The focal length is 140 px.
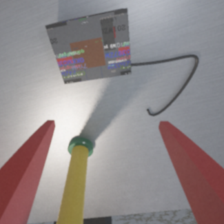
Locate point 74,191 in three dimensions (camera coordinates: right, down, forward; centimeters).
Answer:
(-9.4, 18.7, 36.2)

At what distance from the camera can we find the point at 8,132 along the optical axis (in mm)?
447

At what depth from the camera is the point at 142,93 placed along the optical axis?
385 millimetres

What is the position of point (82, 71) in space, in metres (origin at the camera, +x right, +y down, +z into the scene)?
(-0.057, -0.079, 0.255)

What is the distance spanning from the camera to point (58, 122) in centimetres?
43.1

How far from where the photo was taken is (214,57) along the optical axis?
33.7 centimetres

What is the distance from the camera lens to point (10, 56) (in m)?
0.295

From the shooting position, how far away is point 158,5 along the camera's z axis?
0.853 feet

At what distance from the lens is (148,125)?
0.461 m

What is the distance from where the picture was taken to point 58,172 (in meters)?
0.599

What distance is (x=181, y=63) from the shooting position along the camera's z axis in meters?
0.340
